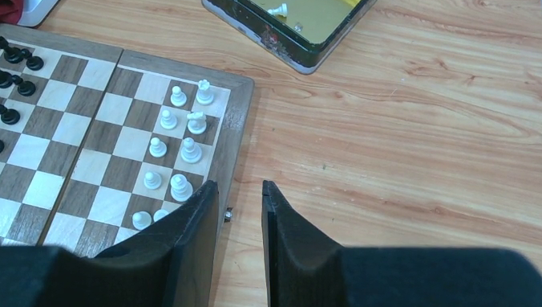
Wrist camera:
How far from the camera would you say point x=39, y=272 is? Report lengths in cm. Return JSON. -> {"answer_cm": 3.1}
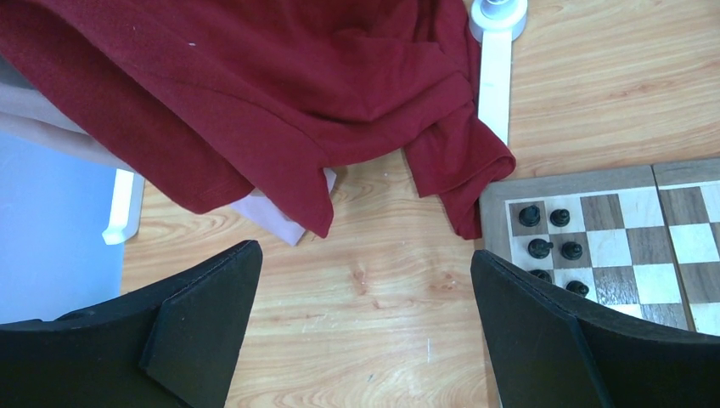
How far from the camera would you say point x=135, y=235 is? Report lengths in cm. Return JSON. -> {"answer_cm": 48.1}
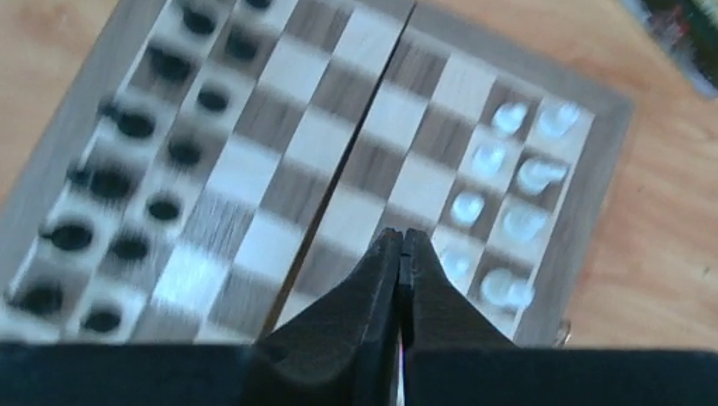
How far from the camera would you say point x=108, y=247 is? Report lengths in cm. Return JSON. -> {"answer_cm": 32.1}
